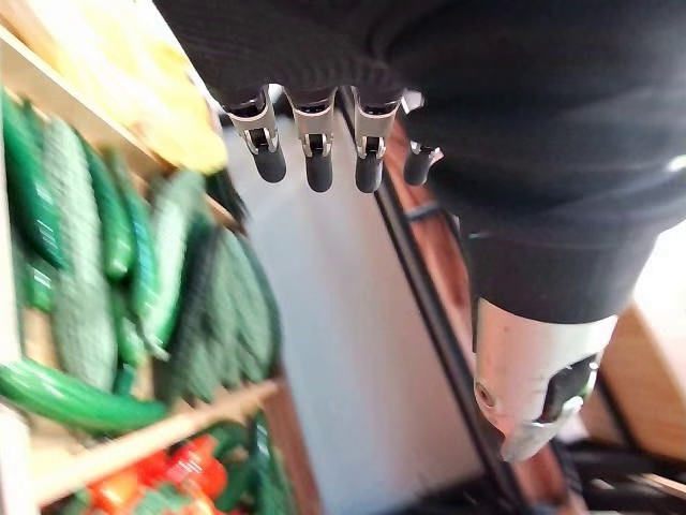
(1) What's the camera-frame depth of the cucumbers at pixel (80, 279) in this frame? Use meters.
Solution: 0.283
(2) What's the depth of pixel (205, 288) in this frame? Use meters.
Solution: 0.402
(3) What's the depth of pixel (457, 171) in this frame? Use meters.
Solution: 0.064
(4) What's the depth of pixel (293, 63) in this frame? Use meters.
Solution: 0.071
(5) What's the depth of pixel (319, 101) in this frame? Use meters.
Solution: 0.139
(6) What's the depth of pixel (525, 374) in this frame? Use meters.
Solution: 0.086
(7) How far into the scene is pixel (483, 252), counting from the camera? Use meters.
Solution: 0.074
